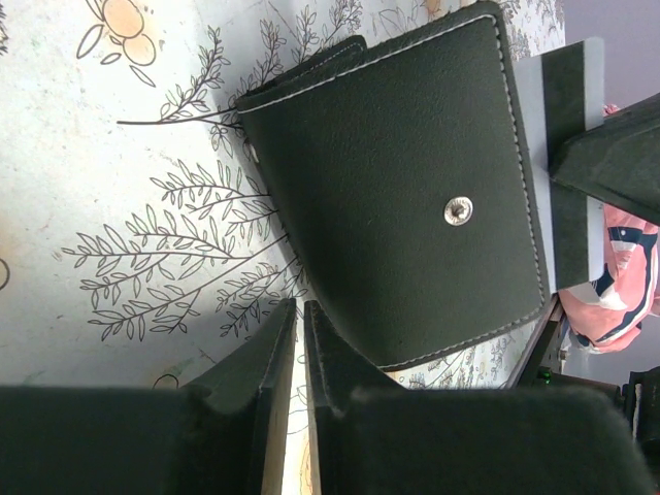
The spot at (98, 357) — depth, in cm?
That's 10.0 cm.
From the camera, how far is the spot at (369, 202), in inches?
The spot at (369, 202) sits about 5.1 in away.
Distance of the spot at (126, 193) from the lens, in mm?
105 mm.
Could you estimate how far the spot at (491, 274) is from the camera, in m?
Depth: 0.142 m.
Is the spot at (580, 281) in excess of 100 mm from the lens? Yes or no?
yes
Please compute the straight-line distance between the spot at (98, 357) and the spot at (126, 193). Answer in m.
About 0.040 m.
